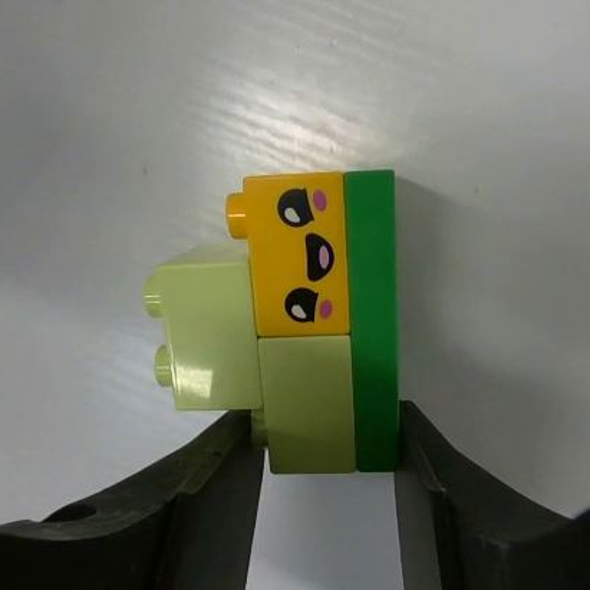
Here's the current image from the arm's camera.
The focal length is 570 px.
How long is the green brick near (368, 190) please?
Options: 33 mm | 62 mm
Answer:
62 mm
